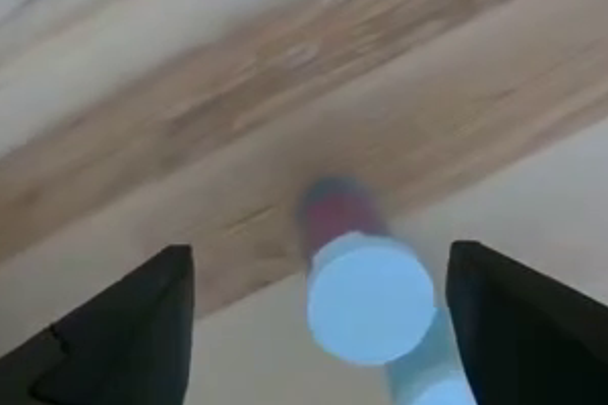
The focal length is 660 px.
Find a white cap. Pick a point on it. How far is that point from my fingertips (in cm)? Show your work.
Where the fingertips would meet: pixel (321, 274), depth ≈ 11.0 cm
White cap: pixel (369, 281), depth ≈ 13.3 cm
Ahead = object depth - fingertip depth = 13.3 - 11.0 = 2.3 cm
Right of the fingertips ≈ 1.2 cm
Down from the fingertips ≈ 0.6 cm
Total distance = √(ahead² + right² + down²) = √(2.3² + 1.2² + 0.6²) = 2.7 cm
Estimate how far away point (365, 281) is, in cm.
13.3
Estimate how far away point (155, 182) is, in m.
0.190
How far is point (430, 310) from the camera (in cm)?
13.4
